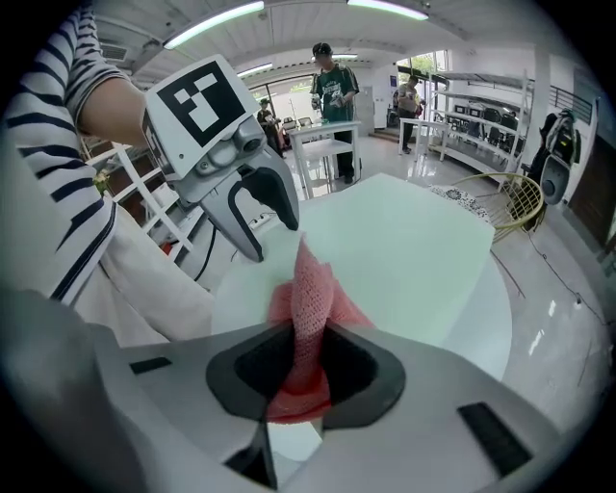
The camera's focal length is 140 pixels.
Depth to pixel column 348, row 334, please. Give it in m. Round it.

Roughly 0.08 metres.

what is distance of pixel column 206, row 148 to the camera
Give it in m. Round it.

Roughly 0.08 metres.

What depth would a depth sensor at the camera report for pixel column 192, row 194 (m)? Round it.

Roughly 0.10 metres.

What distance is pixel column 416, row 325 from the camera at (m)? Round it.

Roughly 0.11 metres.

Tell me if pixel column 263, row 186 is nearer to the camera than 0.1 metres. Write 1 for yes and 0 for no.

0

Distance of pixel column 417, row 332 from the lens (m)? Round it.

Roughly 0.11 metres.

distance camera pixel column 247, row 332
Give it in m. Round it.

Roughly 0.08 metres.

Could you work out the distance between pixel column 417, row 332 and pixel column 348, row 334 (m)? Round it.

Roughly 0.09 metres.

